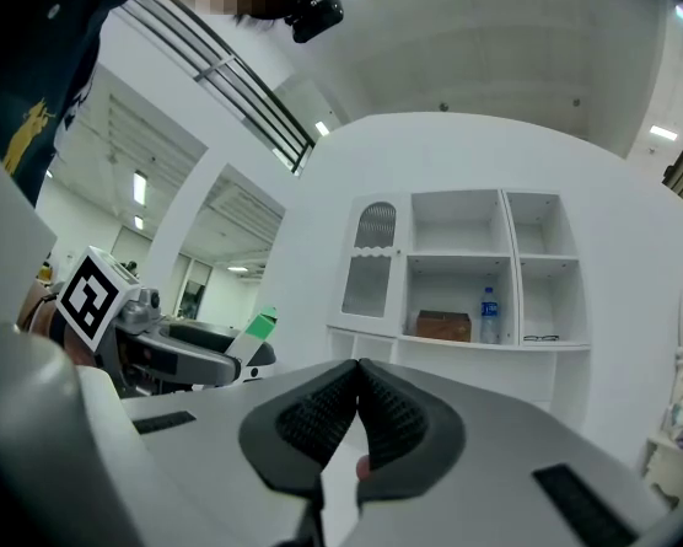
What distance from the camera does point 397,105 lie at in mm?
3481

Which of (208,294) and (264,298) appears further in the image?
(208,294)

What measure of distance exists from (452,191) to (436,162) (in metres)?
0.644

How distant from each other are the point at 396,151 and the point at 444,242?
1.057m

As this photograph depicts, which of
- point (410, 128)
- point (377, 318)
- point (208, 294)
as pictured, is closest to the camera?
point (377, 318)

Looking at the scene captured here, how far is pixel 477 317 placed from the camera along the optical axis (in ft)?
2.199

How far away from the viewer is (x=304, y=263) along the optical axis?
5.040ft

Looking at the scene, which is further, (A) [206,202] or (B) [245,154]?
(A) [206,202]

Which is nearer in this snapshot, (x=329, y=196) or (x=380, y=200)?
(x=380, y=200)

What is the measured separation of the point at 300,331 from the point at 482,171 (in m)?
1.659

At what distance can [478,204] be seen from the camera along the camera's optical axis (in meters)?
0.725

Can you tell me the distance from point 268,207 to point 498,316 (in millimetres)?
2292

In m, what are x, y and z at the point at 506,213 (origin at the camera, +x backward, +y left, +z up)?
(-0.567, -0.662, 0.239)

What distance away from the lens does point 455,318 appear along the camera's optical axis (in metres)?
0.608

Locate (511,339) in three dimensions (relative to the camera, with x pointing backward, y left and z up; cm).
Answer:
(-46.3, -56.0, -22.9)

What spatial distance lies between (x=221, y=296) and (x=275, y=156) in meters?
5.903

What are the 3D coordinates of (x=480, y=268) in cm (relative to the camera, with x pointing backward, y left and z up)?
(-65.0, -57.2, 1.6)

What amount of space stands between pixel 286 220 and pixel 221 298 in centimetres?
566.4

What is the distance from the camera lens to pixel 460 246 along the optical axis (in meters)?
0.853

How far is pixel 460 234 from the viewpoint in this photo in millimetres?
869

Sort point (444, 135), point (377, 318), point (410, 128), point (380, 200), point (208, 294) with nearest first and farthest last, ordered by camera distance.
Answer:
point (377, 318), point (380, 200), point (444, 135), point (410, 128), point (208, 294)

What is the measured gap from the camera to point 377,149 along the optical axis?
1.578 metres

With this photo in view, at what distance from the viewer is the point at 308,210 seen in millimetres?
1796
